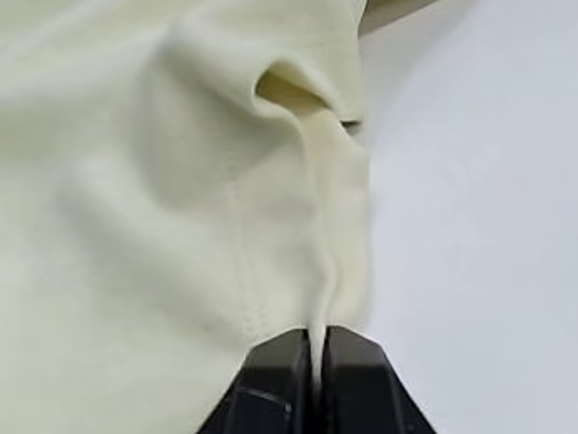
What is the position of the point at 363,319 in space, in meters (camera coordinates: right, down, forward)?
(0.015, 0.021, 0.102)

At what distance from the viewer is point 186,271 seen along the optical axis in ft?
0.354

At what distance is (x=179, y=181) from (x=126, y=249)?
0.020 meters

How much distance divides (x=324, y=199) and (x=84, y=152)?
6.3cm

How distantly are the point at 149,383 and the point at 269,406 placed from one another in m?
0.040

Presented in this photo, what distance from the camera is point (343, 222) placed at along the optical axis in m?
0.115

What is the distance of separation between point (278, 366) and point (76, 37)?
14.5cm

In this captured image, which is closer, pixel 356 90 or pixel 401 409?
pixel 401 409

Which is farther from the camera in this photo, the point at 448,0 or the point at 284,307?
the point at 448,0

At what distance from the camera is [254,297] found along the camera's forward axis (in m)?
0.103

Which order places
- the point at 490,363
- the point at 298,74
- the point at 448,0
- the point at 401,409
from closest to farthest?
1. the point at 401,409
2. the point at 490,363
3. the point at 298,74
4. the point at 448,0

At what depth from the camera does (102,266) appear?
0.115 metres

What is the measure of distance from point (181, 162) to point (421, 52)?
8.9 cm

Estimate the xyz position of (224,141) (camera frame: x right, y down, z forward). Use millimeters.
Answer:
(-14, -17, 122)

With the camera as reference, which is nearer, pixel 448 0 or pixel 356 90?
pixel 356 90

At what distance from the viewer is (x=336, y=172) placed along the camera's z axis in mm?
121

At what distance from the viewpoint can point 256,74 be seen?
119 mm

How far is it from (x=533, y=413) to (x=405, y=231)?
49 mm

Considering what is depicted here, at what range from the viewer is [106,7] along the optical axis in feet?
0.619

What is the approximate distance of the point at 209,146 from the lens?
122mm

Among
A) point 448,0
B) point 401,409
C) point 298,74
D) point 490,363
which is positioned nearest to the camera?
point 401,409

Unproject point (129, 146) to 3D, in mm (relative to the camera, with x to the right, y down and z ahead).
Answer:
(-38, -16, 131)

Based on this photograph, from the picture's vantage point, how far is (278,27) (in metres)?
0.133
